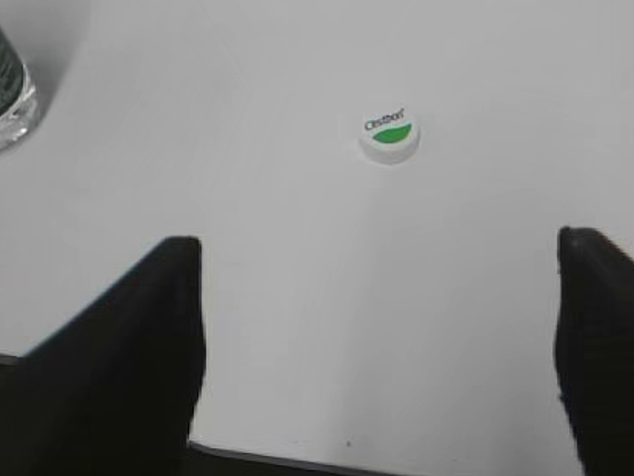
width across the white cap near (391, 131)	2.9 cm.
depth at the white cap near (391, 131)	37.8 cm.
